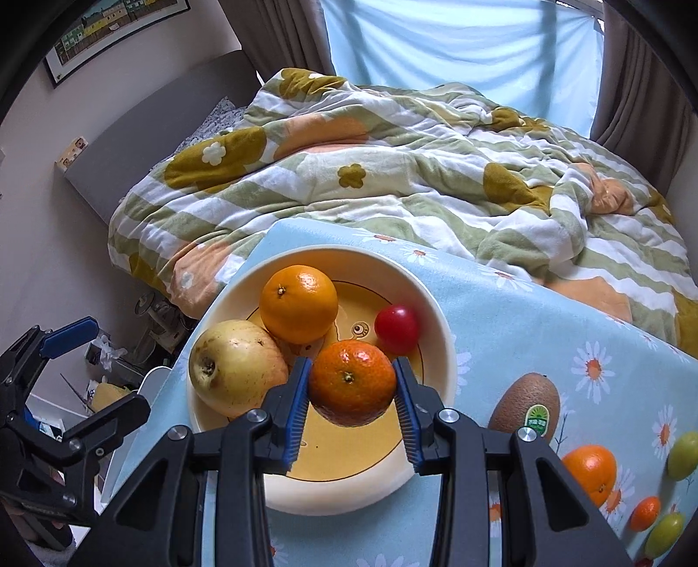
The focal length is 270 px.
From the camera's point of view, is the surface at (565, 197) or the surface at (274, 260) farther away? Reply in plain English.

Of the surface at (274, 260) and the surface at (565, 197), the one with the larger depth is the surface at (565, 197).

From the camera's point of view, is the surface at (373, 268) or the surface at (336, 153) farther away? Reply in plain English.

Of the surface at (336, 153) and the surface at (373, 268), the one with the larger depth is the surface at (336, 153).

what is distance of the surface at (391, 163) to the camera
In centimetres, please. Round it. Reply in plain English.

Seen from the camera, the surface at (391, 163) lies at a depth of 54 cm.

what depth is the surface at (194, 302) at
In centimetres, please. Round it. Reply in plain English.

The camera depth at the surface at (194, 302) is 55 cm.

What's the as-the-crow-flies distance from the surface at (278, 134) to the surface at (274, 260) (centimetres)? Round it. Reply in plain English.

The distance from the surface at (278, 134) to the surface at (274, 260) is 59 cm.

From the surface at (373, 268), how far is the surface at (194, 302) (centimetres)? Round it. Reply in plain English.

distance from the surface at (373, 268) to the surface at (194, 302) is roughly 51 cm

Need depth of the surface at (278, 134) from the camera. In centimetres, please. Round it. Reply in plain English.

Looking through the camera, the surface at (278, 134) is about 62 cm away.

